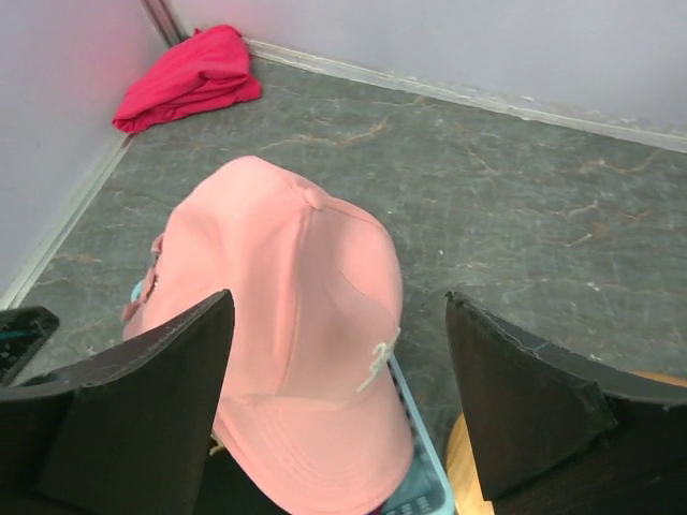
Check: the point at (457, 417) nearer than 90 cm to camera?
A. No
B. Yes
B. Yes
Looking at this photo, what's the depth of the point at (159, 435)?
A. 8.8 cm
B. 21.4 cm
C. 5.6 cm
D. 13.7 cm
A. 8.8 cm
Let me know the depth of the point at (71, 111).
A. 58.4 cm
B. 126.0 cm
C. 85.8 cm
A. 58.4 cm
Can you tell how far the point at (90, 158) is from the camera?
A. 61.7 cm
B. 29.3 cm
A. 61.7 cm
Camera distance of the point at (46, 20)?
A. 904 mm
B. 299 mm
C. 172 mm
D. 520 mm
D. 520 mm
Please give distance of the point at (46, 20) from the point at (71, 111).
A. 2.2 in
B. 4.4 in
B. 4.4 in
